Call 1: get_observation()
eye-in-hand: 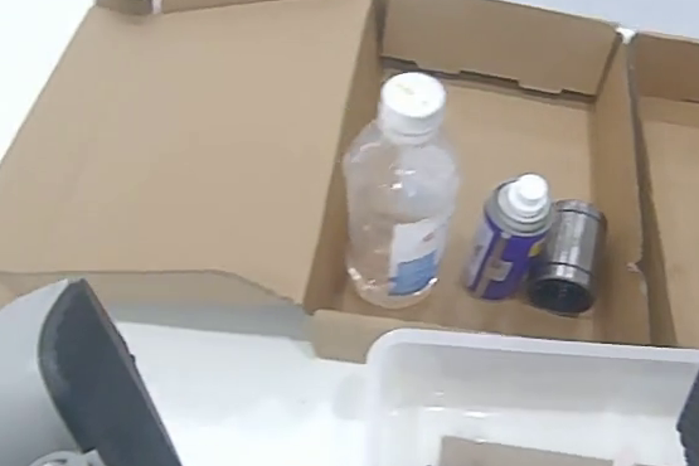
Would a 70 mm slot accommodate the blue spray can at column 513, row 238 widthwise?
Yes
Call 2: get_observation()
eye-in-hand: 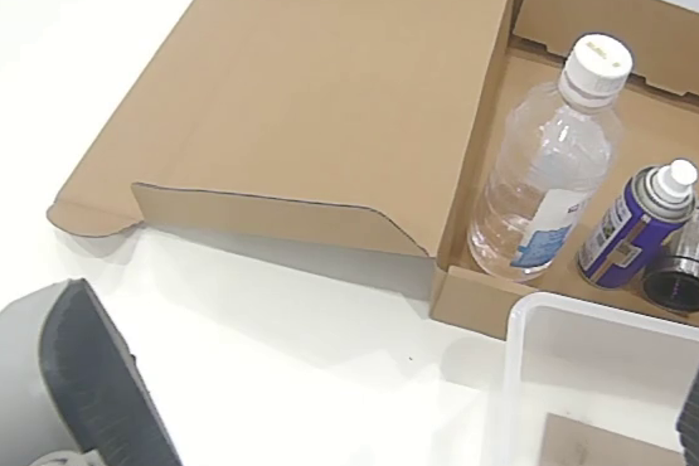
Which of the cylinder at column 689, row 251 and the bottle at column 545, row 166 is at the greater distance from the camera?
When the cylinder at column 689, row 251 and the bottle at column 545, row 166 are compared by camera distance, the farther is the cylinder.
